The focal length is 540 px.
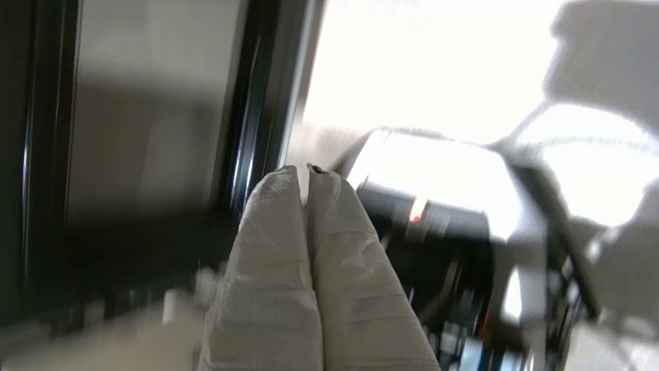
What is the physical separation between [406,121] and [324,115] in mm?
75

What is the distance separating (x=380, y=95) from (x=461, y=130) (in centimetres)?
7.0

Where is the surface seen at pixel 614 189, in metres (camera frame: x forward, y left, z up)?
(0.382, -0.184, -0.004)

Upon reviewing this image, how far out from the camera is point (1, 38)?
23.3cm

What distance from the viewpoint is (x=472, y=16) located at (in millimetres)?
410

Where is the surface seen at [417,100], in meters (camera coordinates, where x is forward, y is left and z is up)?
(0.436, -0.066, 0.064)

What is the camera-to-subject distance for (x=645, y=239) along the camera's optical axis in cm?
37.8

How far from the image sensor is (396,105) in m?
0.444

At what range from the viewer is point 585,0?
37.6 cm

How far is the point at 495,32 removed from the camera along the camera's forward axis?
404mm

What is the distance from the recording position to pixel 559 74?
388mm

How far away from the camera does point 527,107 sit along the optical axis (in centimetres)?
39.9

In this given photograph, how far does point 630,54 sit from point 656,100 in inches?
1.31

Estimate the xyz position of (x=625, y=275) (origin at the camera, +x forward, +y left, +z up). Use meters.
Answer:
(0.387, -0.196, -0.062)

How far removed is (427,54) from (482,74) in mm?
43

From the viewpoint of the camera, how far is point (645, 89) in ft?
1.202

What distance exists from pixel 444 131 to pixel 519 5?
0.098 meters
